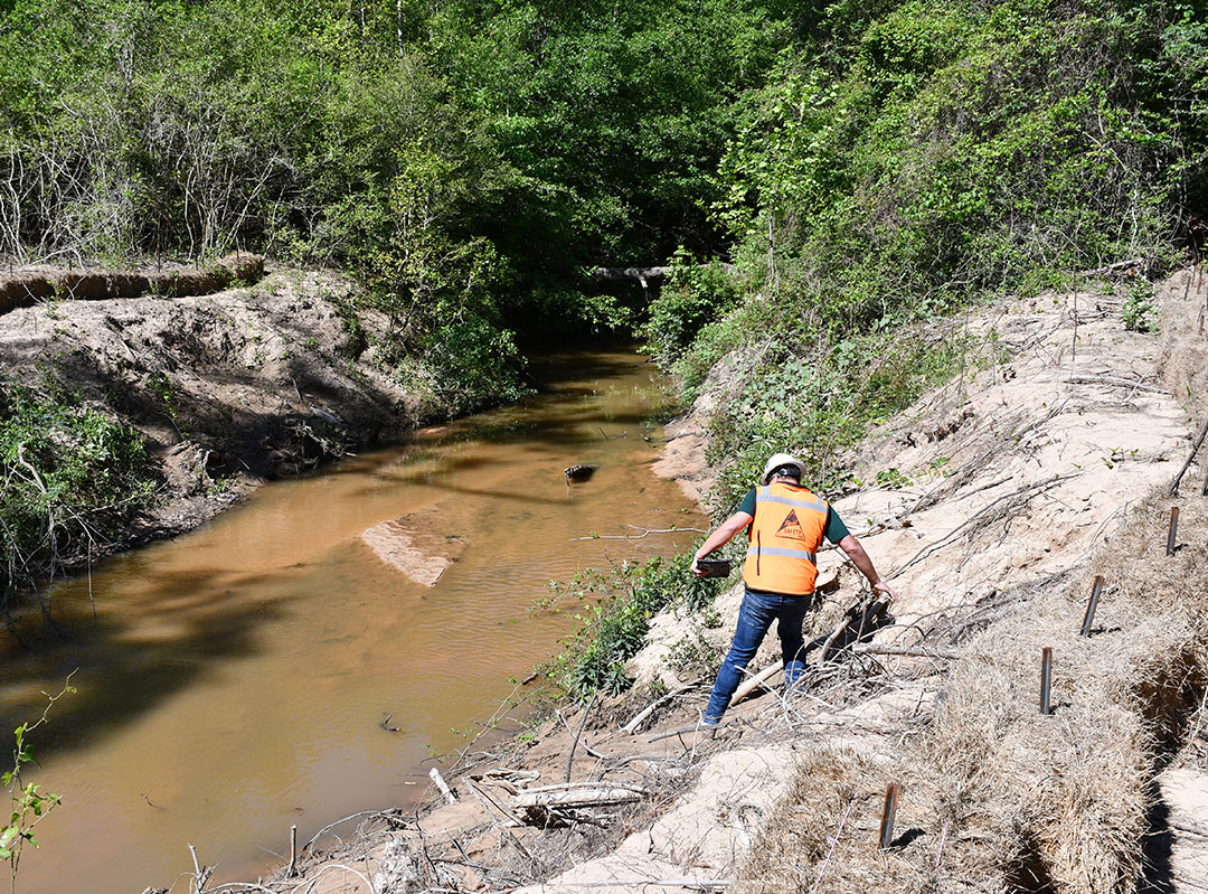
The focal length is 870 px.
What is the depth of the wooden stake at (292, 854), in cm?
516.4
